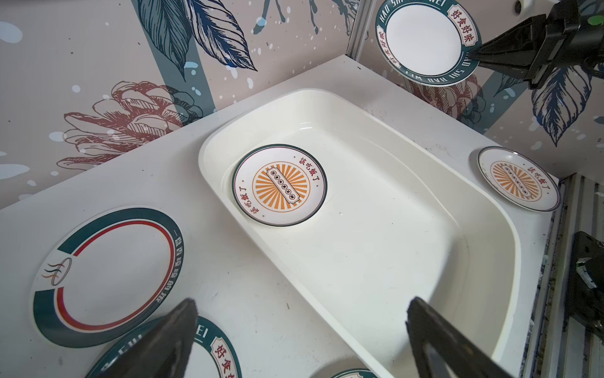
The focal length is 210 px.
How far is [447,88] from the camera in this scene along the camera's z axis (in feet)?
2.171

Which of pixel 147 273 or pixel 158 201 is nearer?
pixel 147 273

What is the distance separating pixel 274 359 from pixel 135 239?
0.267m

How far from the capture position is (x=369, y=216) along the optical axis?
40.9 cm

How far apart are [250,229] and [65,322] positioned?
0.252m

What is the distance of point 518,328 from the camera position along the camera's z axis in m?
0.340

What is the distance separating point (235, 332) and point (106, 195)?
31.6cm

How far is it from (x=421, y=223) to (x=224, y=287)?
366mm

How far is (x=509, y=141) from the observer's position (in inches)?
24.61

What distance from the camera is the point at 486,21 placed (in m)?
0.521

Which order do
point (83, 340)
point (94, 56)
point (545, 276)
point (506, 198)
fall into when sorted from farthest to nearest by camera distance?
1. point (506, 198)
2. point (545, 276)
3. point (94, 56)
4. point (83, 340)

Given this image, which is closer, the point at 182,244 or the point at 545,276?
the point at 182,244

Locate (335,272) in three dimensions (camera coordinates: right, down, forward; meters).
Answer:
(0.054, 0.125, 0.347)

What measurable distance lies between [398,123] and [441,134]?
0.394 feet

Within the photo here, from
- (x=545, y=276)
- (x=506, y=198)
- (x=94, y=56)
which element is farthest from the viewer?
(x=506, y=198)

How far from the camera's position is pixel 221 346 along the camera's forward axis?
0.272 m

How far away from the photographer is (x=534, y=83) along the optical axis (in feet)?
1.077

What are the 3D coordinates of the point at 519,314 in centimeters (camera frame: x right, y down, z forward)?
(35.2, 18.9, 35.2)

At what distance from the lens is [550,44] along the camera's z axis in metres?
0.279

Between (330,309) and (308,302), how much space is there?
0.099 m

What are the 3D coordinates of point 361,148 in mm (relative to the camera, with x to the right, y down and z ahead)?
(132, -84, 476)

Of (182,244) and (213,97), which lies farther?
(213,97)

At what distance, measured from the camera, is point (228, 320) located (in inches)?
11.73
